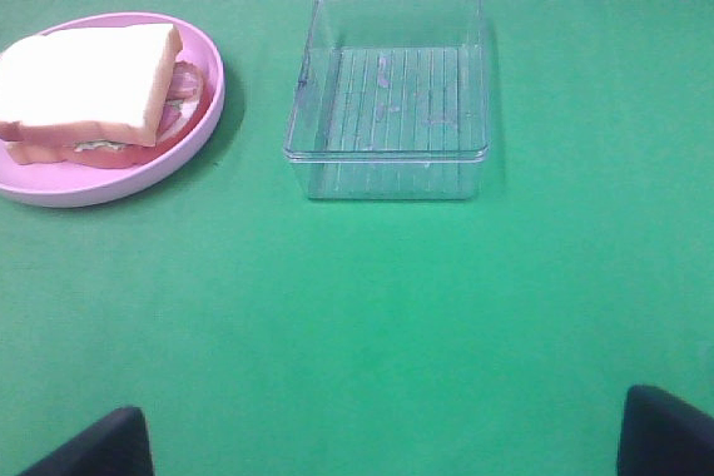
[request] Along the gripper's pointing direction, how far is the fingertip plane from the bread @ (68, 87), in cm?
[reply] I'd say 39.0 cm.
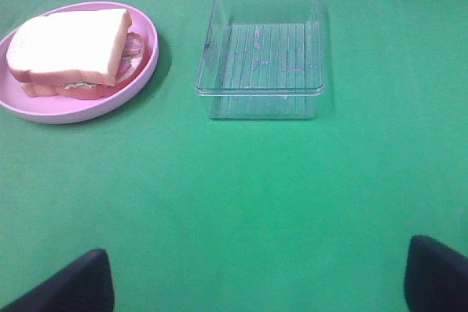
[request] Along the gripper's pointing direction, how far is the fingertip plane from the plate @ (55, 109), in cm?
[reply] I'd say 34.9 cm.
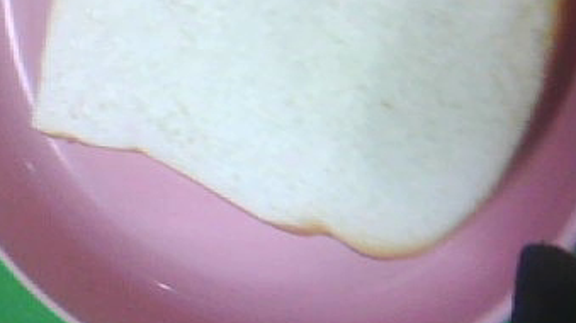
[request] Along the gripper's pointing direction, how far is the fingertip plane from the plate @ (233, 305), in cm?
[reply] I'd say 10.5 cm.
